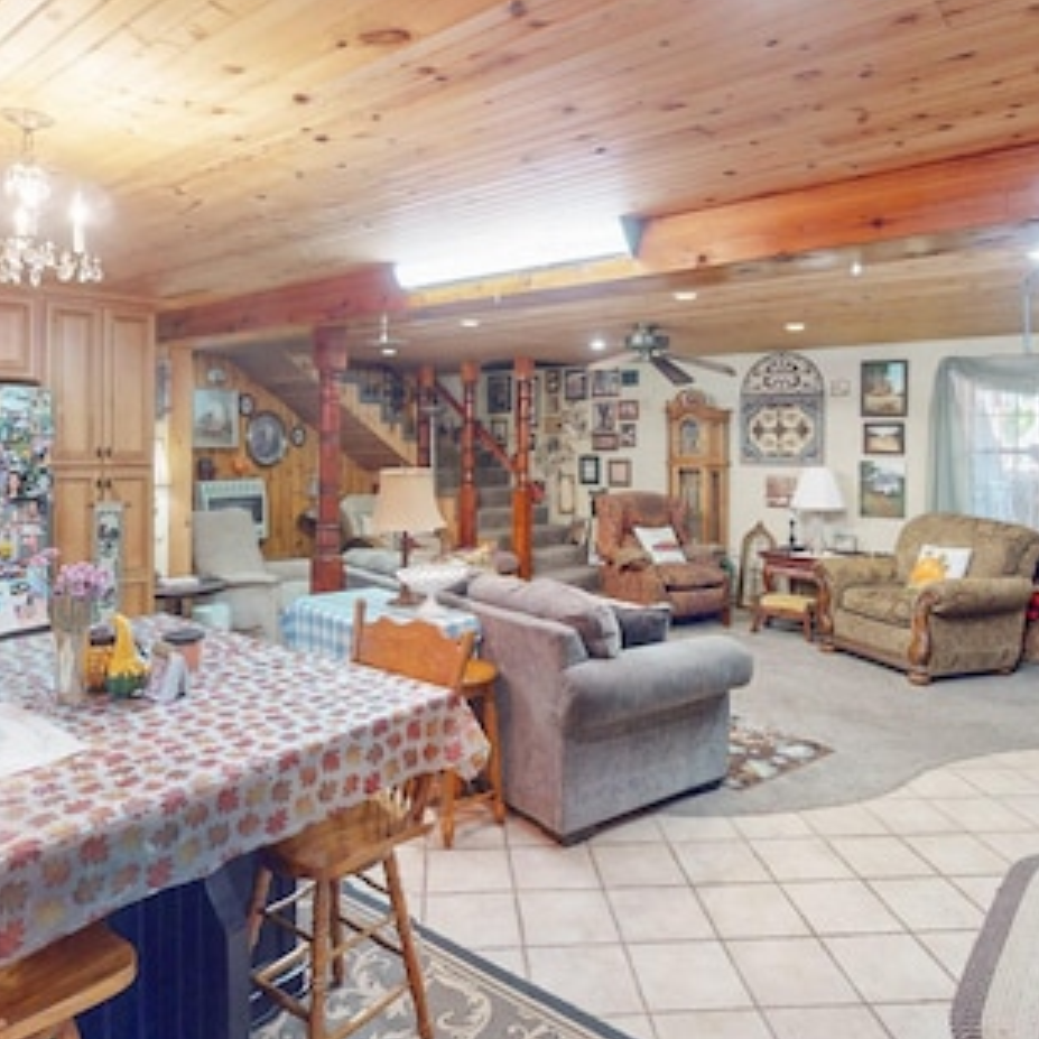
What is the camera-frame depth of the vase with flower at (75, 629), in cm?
210.0
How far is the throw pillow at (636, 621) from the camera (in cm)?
363.3
